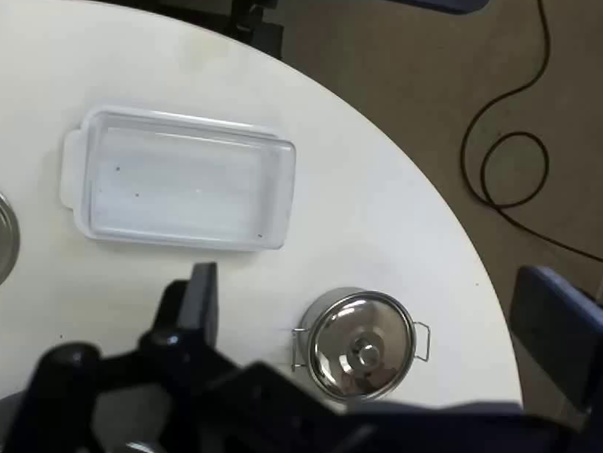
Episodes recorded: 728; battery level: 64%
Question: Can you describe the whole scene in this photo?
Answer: A white table with a curved edge is seen from above, holding a clear rectangular plastic container and a small shiny metal pot with a lid. Black gripper parts fill the bottom of the view, and part of a round metallic object shows at the left edge. Beyond the table, a dark cable lies looped on a brownish floor.

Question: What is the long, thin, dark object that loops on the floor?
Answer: A cable

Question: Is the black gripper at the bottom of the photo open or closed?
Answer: It looks open

Question: Could you work out the distance between the small lidded pot at (360, 348) and the surface at (434, 316)?
Answer: About 9.8 cm.

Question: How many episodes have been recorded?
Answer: 728 episodes have been recorded.

